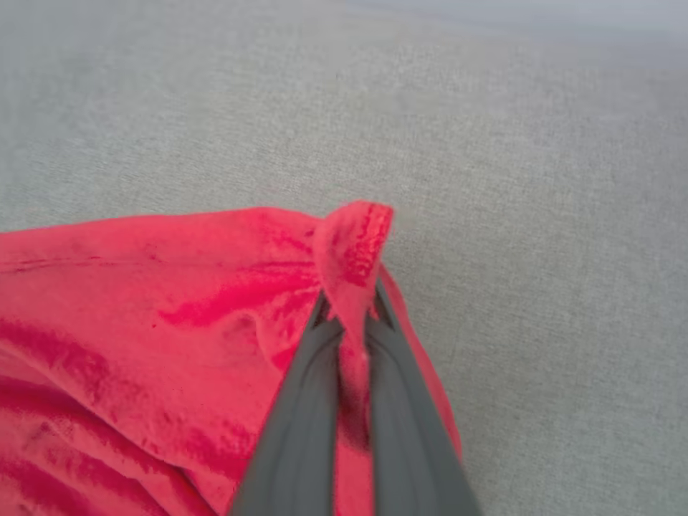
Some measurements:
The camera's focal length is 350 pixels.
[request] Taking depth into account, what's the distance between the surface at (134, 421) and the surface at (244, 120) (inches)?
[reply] 8.8
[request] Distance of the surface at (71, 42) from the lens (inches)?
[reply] 12.6
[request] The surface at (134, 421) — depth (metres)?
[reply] 0.211
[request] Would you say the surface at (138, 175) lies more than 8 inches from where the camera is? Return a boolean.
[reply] True
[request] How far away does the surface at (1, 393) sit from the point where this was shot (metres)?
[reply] 0.231
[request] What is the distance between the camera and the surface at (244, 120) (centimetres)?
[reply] 27.4
